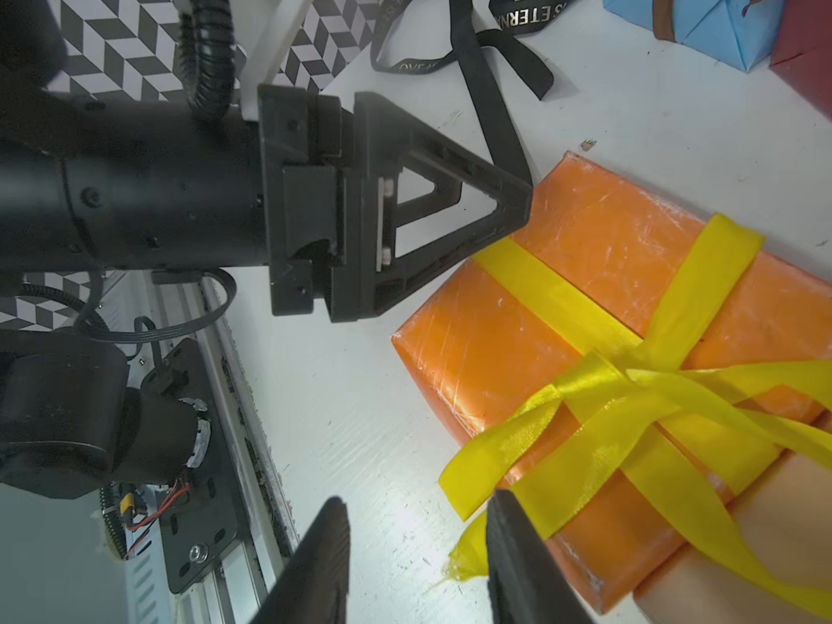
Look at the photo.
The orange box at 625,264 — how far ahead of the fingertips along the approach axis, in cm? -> approximately 8.9 cm
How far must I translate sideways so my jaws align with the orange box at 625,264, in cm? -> right by 9.3 cm
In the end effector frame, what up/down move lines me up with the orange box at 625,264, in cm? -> up by 2.3 cm
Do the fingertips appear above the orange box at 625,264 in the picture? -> no
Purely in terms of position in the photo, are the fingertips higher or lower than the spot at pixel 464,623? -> higher
